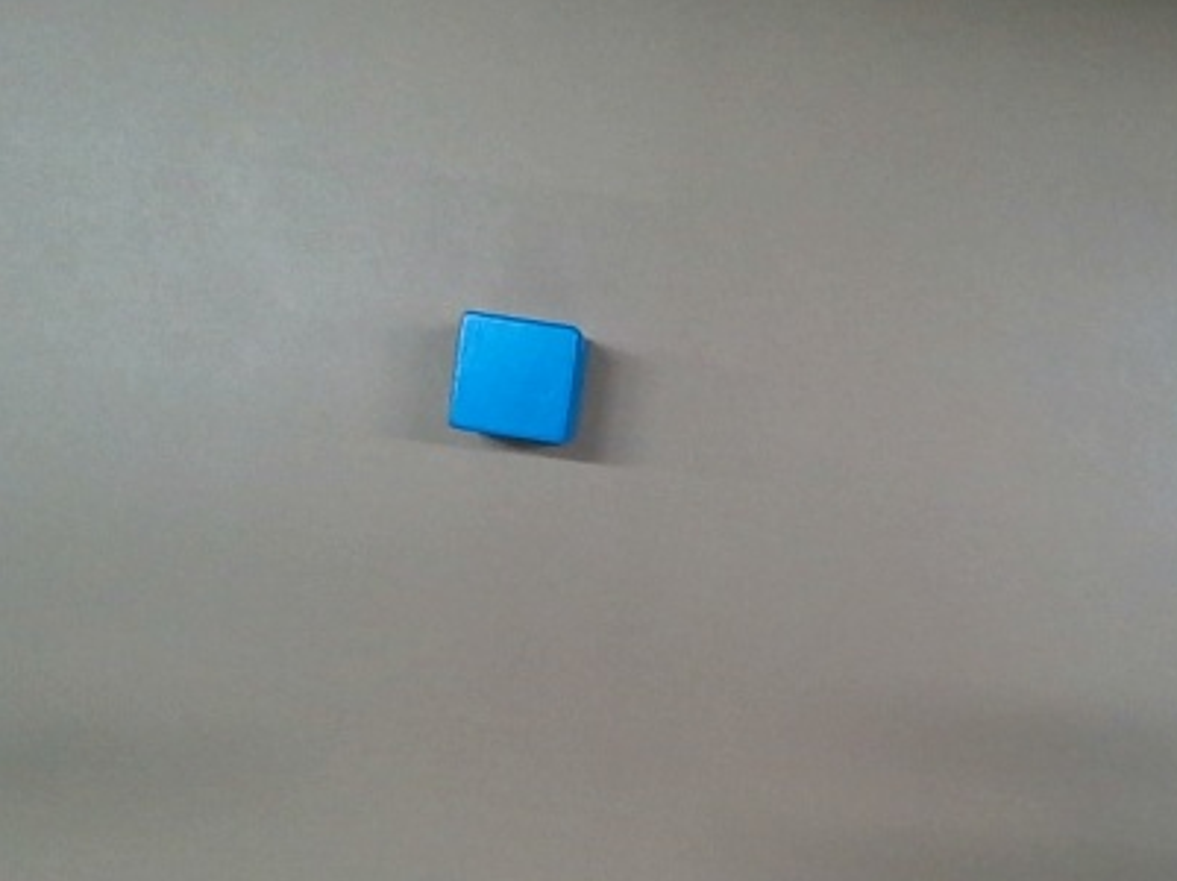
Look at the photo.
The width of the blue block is 0.051 metres.
